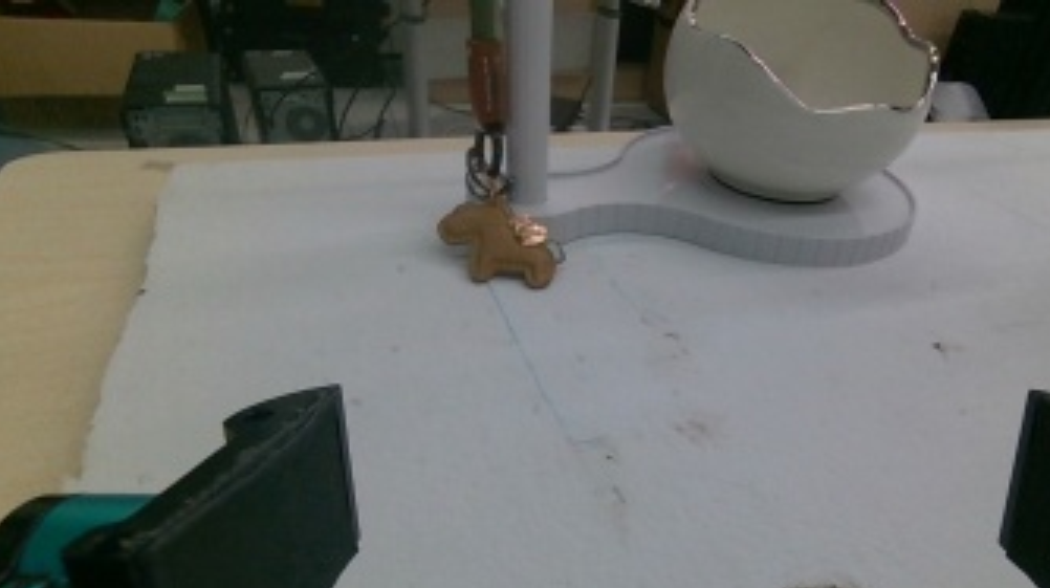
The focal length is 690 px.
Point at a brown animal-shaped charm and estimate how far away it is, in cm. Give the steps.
Location: (510, 243)
Edge pixels: (470, 270), (533, 223)
Apparent size = √((533 − 470)² + (270 − 223)²) = 79 px
Physical size ≈ 3.6 cm
Distance = focal length × physical size ÷ apparent size = 690 × 3.6 ÷ 79 = 31.4 cm
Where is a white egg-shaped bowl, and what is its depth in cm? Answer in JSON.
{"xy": [749, 61], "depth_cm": 30.4}
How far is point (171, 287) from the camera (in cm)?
26.7
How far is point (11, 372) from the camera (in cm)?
24.8
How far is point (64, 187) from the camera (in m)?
0.368
